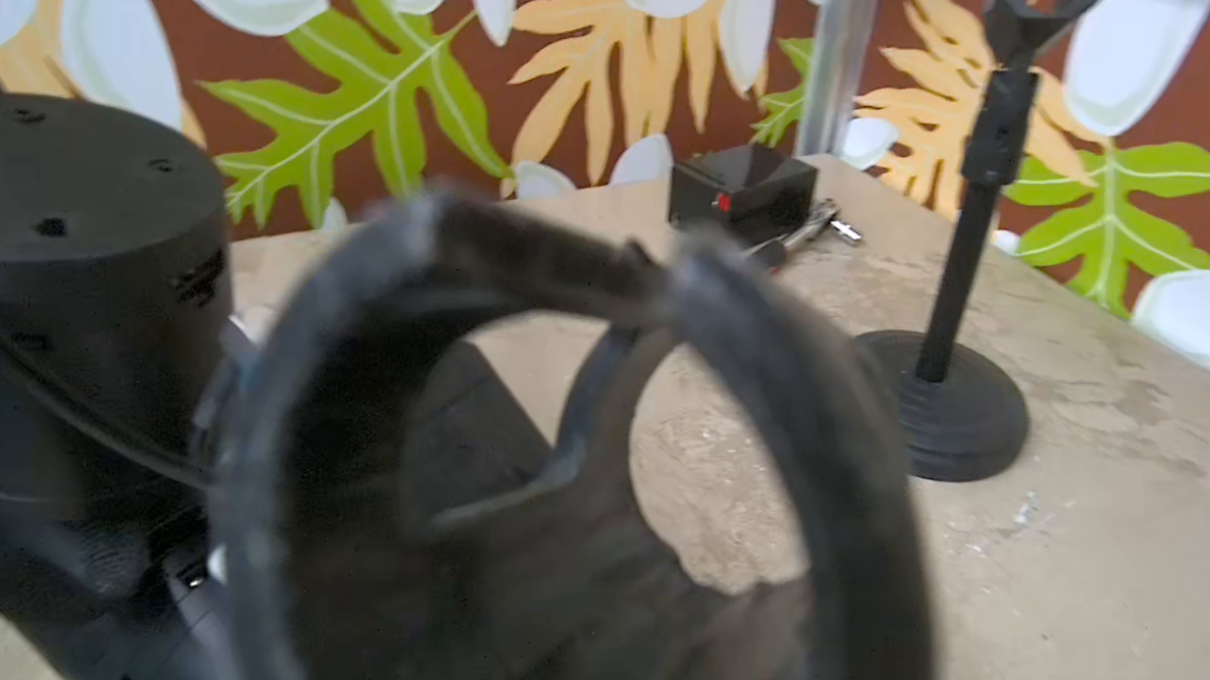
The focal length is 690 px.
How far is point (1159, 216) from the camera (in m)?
0.492
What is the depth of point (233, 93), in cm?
49.6
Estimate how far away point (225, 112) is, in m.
0.500
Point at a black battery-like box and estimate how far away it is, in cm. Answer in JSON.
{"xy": [746, 190], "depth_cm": 51.1}
